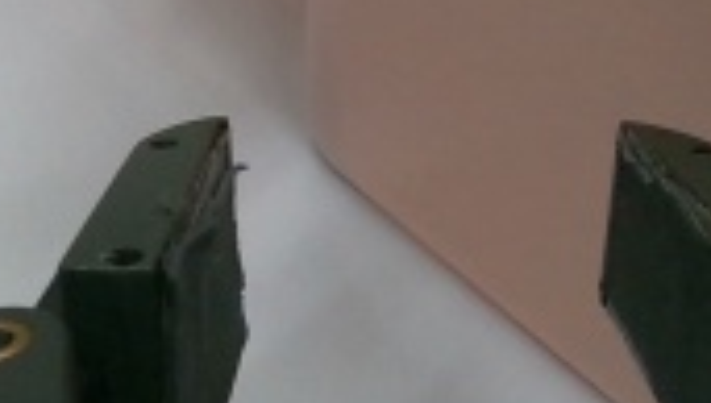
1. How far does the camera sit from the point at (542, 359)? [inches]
7.2 in
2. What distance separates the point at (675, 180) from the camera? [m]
0.092 m
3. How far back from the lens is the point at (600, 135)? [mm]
135 mm
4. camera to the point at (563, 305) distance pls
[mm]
167 mm
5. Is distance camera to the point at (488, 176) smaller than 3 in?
no
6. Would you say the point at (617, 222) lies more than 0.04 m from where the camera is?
yes
